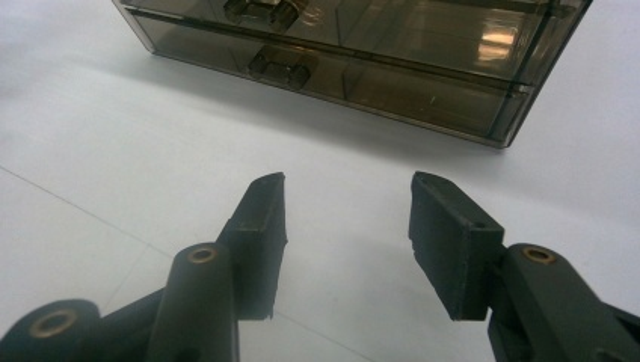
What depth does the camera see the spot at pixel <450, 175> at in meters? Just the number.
0.149
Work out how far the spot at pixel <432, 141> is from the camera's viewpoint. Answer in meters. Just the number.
0.159
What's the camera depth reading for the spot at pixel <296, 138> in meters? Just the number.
0.174
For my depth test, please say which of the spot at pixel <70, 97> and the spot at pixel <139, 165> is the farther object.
spot at pixel <70, 97>
